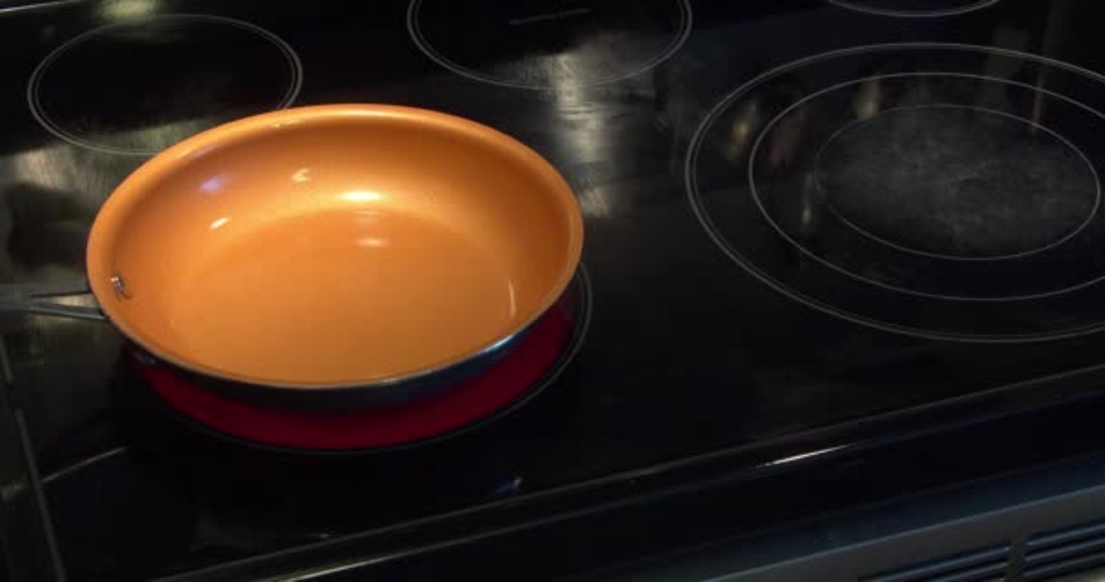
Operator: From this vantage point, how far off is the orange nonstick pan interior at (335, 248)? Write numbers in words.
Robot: one hundred one centimetres
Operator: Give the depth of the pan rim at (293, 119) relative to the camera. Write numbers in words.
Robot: one hundred three centimetres
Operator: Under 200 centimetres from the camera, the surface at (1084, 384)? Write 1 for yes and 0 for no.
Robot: 1
